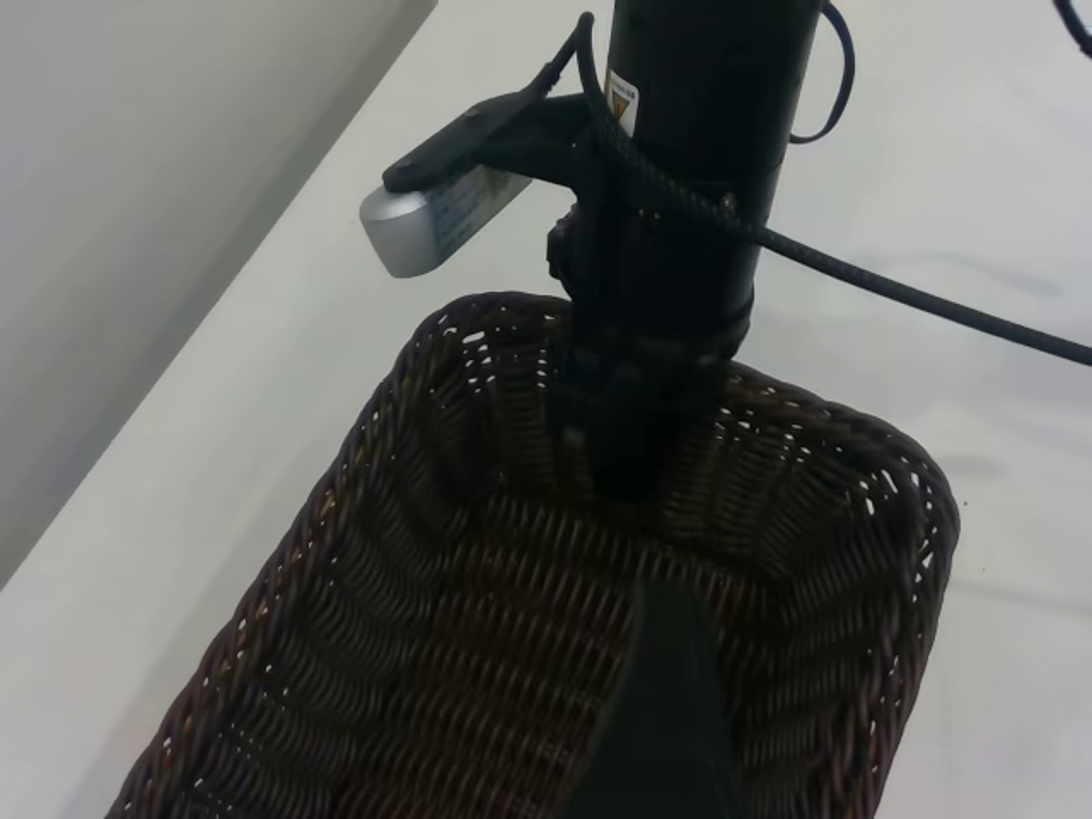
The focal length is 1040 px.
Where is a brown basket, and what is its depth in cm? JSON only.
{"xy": [415, 661], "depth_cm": 50.4}
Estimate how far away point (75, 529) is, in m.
0.61
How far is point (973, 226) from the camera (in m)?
0.60
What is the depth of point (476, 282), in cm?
64.4
